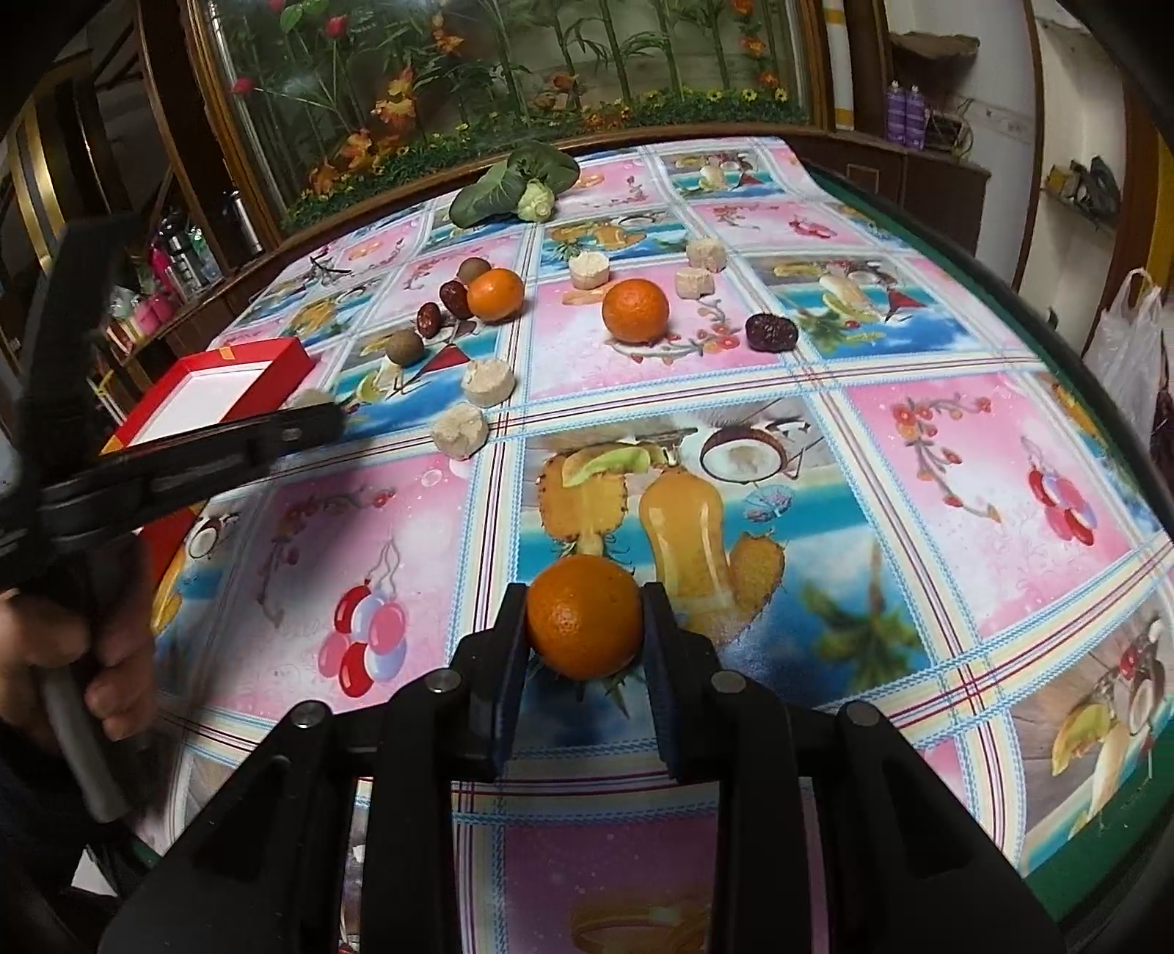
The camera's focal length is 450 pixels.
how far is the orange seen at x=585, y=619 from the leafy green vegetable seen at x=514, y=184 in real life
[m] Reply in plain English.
Just about 0.418 m.
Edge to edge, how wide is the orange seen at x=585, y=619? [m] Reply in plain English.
I'd put it at 0.026 m.
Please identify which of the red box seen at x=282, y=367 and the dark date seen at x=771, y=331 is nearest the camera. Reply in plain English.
It's the dark date.
